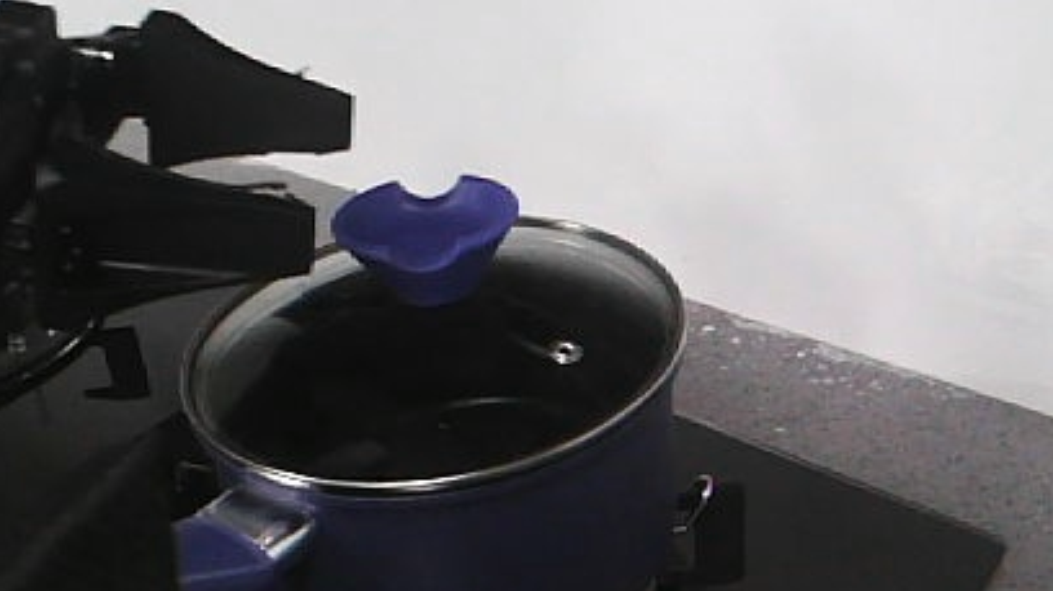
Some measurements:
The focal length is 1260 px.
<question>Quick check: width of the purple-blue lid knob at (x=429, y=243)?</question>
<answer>1.9 inches.</answer>
